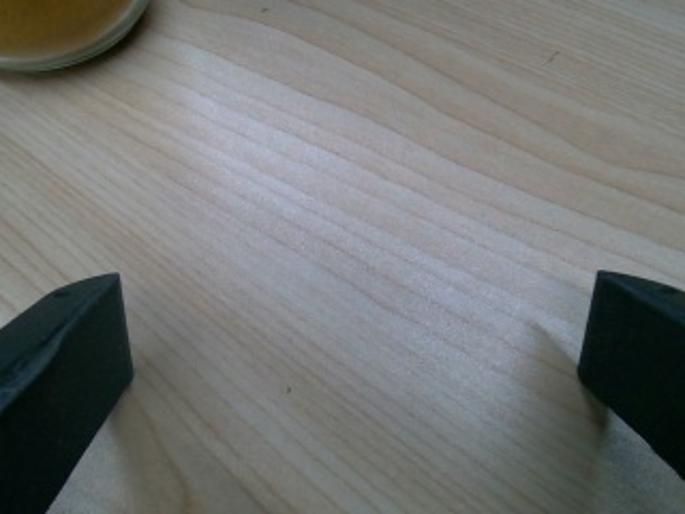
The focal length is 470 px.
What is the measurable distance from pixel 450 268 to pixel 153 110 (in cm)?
11.9

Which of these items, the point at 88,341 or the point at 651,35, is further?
the point at 651,35

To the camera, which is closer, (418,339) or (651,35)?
(418,339)

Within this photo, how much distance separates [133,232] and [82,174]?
3.2 centimetres

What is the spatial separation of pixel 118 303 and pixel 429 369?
8.2 centimetres

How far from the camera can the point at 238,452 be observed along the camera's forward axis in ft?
0.39

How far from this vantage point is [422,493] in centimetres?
11.7

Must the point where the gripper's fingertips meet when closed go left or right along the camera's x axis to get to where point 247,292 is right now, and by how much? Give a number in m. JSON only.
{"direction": "left", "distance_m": 0.029}

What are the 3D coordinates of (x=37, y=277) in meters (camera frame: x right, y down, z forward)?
(-0.096, 0.006, 0.139)

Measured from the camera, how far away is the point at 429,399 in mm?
126

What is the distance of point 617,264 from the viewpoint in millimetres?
142

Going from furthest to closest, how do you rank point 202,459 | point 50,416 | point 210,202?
point 210,202, point 202,459, point 50,416

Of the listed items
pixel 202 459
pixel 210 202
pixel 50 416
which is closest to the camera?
pixel 50 416

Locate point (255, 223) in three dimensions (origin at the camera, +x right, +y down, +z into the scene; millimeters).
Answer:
(-28, -11, 147)

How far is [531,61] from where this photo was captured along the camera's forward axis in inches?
6.85

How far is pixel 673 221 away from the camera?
0.483 ft

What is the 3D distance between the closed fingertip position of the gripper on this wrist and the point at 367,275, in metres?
0.03

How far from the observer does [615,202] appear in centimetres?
15.0

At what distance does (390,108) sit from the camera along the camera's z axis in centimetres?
16.6

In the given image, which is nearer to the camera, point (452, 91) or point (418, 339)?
point (418, 339)

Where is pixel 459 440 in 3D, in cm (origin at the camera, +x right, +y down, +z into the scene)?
(3.0, 4.7, 12.2)

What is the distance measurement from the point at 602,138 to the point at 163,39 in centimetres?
16.6

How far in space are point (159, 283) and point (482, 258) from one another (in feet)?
0.32

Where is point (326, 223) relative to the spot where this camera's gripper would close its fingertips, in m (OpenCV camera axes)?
(-0.006, -0.017, 0.034)

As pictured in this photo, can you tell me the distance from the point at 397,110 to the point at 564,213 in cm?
6.4

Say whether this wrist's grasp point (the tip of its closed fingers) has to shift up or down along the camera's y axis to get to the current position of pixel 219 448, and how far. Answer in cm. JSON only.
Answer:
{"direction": "down", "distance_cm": 4.4}

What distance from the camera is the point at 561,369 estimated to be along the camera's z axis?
0.13 meters
